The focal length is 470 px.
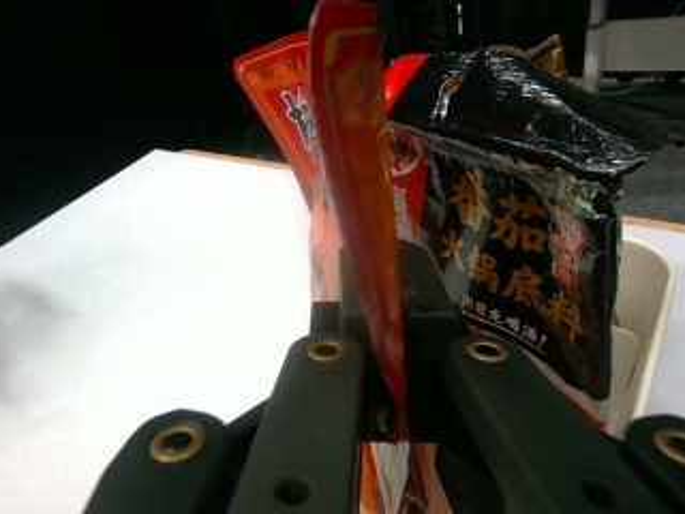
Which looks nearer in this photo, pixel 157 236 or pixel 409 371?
pixel 409 371

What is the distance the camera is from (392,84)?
0.194 m

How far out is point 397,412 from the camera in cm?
7.8

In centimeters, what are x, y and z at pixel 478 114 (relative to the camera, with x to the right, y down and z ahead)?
(4.5, -4.8, 15.6)

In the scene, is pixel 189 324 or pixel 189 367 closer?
pixel 189 367

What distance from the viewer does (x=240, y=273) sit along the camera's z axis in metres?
0.456

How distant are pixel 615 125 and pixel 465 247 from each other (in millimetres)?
81

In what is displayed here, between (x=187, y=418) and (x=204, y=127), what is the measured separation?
1.708 meters

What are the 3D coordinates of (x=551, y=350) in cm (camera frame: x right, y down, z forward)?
(7.7, 3.5, 17.4)

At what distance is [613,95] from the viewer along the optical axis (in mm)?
1816

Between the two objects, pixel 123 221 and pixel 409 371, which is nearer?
pixel 409 371

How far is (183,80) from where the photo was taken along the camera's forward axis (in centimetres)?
151.4

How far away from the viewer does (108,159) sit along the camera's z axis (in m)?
1.323

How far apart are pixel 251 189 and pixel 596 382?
48.5 centimetres

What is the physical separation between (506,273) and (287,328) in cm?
23.3

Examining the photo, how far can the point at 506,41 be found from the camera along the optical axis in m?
2.030

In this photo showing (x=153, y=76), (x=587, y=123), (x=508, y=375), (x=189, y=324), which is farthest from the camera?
(x=153, y=76)

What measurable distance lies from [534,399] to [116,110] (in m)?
1.501

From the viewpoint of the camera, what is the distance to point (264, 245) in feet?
1.583

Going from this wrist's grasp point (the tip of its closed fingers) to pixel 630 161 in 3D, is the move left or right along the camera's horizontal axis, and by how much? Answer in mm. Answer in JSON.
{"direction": "right", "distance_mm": 67}

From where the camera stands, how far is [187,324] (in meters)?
0.416

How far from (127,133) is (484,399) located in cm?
151.5

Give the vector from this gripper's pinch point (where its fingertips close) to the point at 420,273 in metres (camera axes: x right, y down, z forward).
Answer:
(0.009, -0.003, -0.017)

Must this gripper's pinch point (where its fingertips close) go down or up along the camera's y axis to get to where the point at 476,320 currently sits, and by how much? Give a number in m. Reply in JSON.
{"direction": "down", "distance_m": 0.021}

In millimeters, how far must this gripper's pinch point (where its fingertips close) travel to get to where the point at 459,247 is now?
98

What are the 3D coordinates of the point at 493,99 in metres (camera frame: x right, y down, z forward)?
(0.049, -0.052, 0.153)

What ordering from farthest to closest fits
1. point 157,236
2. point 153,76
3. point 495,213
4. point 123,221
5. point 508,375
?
point 153,76 → point 123,221 → point 157,236 → point 495,213 → point 508,375
